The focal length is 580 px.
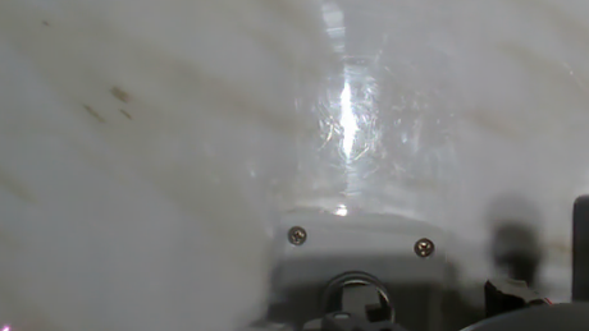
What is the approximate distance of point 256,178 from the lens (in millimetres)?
309

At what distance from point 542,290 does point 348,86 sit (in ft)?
0.49

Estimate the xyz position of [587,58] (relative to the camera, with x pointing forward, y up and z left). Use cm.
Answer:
(30.1, 5.7, -15.6)

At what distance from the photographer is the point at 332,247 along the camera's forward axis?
0.763 feet

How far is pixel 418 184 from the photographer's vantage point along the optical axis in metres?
0.30

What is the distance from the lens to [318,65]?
310mm

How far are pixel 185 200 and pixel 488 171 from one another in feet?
0.53

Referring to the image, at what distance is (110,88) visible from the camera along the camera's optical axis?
316mm

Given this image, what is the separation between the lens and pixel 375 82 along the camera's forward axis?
1.009 ft

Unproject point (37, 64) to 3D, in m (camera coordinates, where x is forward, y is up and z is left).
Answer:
(0.319, 0.054, 0.136)

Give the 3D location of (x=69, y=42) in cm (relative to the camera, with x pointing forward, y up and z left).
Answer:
(31.9, 6.5, 11.9)

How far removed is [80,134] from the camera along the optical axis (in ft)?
1.04

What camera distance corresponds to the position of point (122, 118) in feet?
1.03

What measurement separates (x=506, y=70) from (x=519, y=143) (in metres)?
0.04

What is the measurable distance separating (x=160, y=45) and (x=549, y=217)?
226 millimetres

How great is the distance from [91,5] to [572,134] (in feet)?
0.87

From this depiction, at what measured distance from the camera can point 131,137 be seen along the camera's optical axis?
12.37 inches

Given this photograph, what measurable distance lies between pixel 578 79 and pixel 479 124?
5.8cm
